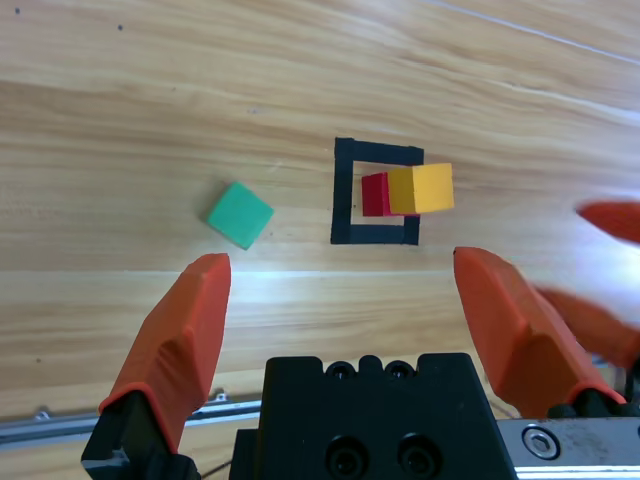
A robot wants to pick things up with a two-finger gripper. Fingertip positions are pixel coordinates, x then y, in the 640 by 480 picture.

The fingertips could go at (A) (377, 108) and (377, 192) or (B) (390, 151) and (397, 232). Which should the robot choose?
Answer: B

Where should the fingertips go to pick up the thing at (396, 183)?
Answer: [[401, 239], [420, 142]]

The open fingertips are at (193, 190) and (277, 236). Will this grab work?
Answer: Yes

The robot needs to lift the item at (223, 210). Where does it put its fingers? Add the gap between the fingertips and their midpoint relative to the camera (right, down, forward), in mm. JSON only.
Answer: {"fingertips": [[204, 192], [264, 238]], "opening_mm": 64, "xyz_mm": [-72, -23, 340]}

